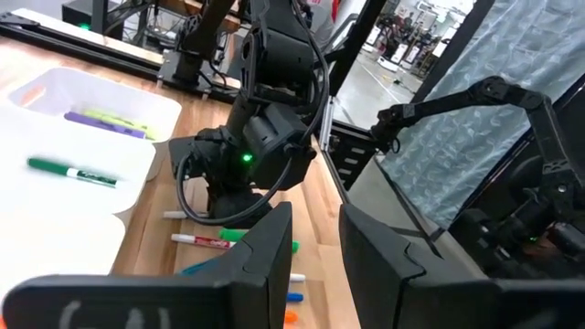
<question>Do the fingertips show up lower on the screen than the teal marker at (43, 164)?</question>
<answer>yes</answer>
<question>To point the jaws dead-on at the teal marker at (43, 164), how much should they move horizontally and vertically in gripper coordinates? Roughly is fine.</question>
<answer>left 34 cm, then down 7 cm</answer>
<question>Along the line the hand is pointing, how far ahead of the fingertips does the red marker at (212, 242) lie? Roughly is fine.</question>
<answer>25 cm</answer>
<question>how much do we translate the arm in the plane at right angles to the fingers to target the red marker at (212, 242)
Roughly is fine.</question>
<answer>left 12 cm, then down 18 cm</answer>
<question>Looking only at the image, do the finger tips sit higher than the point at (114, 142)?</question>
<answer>no</answer>
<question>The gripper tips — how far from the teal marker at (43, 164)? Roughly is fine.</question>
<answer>44 cm</answer>
